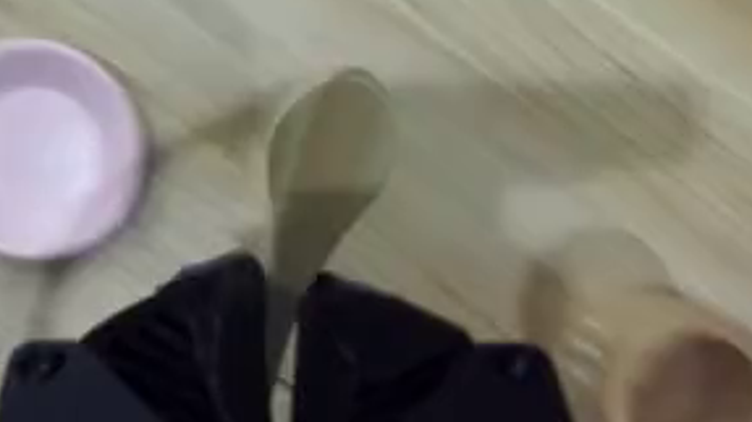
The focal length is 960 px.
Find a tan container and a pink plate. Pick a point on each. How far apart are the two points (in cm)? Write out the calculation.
Tan container: at (690, 394), depth ≈ 32.3 cm
Pink plate: at (35, 148), depth ≈ 35.4 cm
Difference in the image plane ≈ 24.4 cm
Depth difference = 35.4 − 32.3 = 3.1 cm
Total distance = √(difference in the image plane² + depth difference²) = √(24.4² + 3.1²) = 24.6 cm
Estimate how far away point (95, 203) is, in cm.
35.0
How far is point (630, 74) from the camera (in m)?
0.358
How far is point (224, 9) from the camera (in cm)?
35.7
